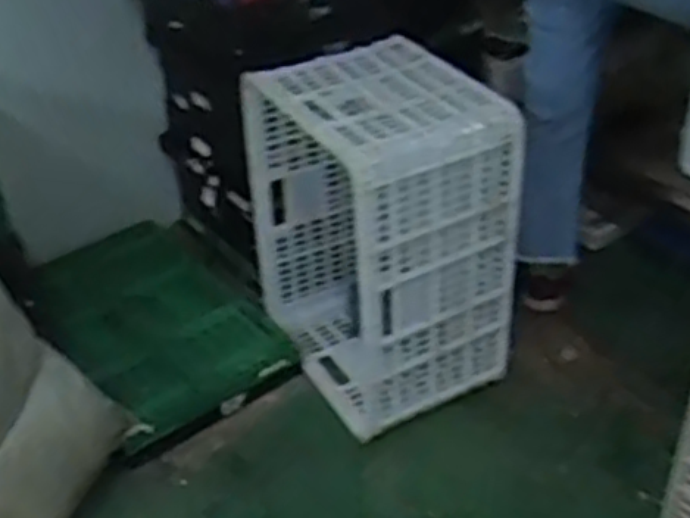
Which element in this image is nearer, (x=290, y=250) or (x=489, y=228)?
(x=489, y=228)

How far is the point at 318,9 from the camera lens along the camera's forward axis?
5.929 ft

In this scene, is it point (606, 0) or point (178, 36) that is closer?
point (606, 0)

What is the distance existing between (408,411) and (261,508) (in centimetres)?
35.0

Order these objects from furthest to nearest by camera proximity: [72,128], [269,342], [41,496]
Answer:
1. [72,128]
2. [269,342]
3. [41,496]

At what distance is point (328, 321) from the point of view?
2.157 metres

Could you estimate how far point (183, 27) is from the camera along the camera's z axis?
75.22 inches

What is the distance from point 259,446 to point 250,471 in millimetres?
52

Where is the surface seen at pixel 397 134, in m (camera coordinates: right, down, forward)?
(0.087, -0.205, 1.577)

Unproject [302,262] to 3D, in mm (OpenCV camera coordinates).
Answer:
(-95, 8, 2114)

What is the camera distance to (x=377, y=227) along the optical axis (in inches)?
61.50

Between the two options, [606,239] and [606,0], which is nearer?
[606,0]

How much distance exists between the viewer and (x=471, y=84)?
1665 mm

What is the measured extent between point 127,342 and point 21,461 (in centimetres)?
64.2

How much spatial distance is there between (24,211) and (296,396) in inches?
35.10

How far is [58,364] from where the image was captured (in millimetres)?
1676

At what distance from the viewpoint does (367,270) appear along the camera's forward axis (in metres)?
1.628

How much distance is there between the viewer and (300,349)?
2.085 meters

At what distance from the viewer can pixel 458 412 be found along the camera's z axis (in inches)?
76.80

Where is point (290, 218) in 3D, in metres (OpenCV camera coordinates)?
(-0.116, -0.087, 2.040)

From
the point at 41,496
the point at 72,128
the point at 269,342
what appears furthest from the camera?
the point at 72,128

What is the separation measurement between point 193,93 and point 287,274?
1.474ft

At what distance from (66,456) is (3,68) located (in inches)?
38.22
